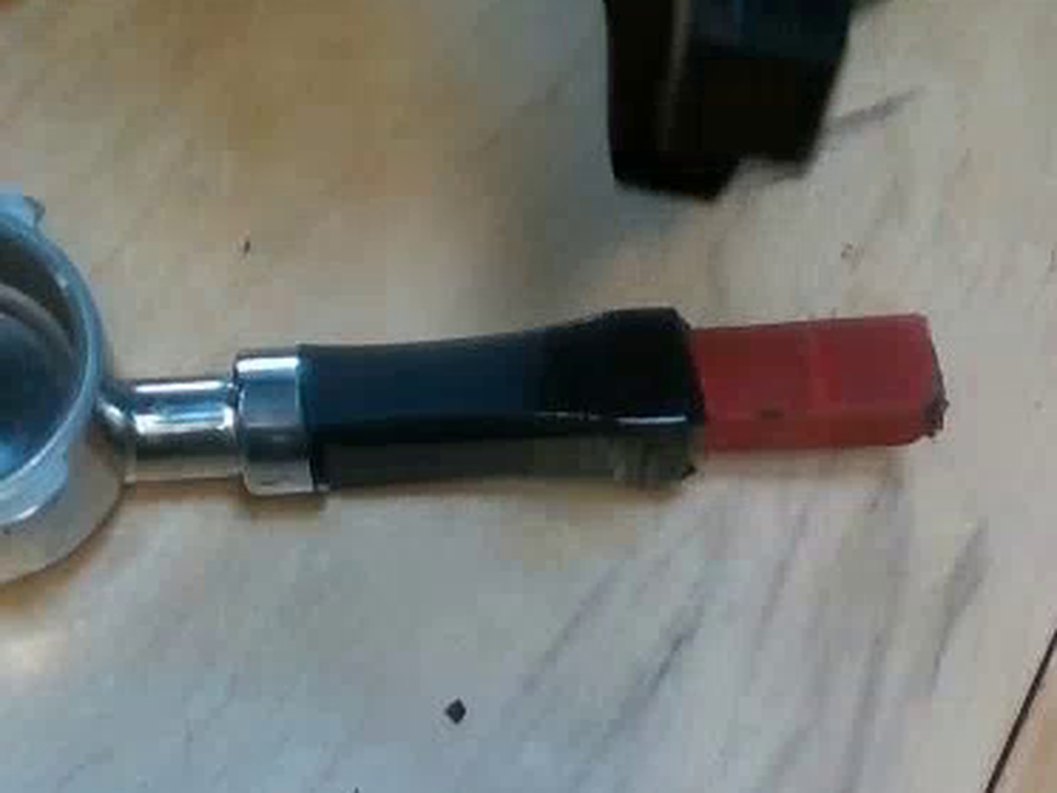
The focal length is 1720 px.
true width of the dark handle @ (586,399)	0.025 m.
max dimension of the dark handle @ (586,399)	0.071 m.
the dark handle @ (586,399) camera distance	0.309 m.
